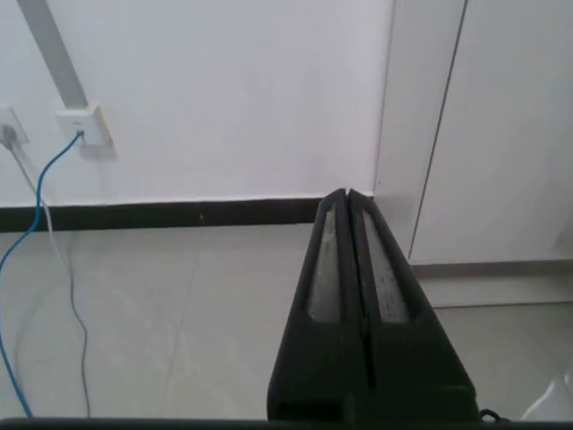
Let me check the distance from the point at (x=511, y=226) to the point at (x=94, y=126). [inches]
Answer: 27.5 in
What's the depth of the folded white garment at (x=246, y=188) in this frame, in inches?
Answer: no folded white garment visible
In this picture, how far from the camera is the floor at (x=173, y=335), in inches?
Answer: 26.7 in
